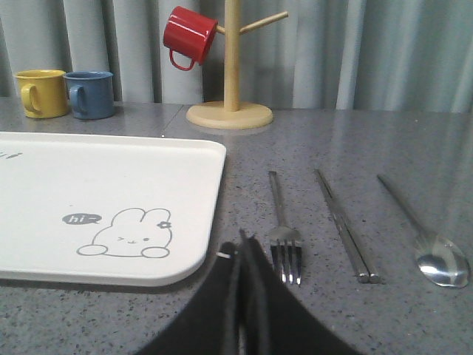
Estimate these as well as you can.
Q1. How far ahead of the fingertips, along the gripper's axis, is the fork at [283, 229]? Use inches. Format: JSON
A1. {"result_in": 6.3}

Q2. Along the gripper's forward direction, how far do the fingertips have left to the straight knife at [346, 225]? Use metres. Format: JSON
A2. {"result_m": 0.177}

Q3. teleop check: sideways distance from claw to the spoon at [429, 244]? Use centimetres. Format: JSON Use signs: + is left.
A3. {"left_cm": -15.1}

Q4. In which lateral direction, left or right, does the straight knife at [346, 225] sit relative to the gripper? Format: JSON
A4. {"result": "right"}

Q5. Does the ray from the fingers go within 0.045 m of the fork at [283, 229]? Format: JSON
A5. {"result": false}

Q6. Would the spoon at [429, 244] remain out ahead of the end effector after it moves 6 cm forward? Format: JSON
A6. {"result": true}

